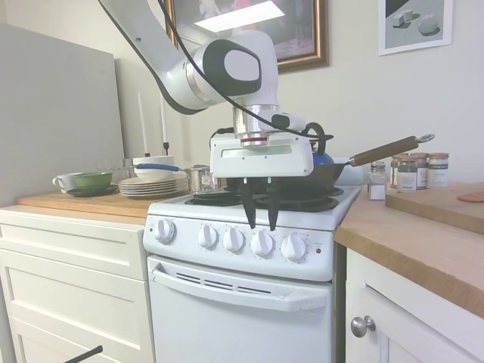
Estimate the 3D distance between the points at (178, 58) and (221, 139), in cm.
16.0
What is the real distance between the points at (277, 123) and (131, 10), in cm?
28.1
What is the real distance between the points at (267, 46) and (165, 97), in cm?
20.0
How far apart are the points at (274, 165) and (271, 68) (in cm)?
16.7
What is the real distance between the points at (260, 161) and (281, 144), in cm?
5.0
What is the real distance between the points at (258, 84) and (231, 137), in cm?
13.0
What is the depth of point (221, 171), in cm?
58.0
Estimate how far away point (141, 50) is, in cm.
48.9
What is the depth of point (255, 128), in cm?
51.4
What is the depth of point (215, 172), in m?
0.586
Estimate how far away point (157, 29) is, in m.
0.495
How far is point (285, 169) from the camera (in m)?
0.519
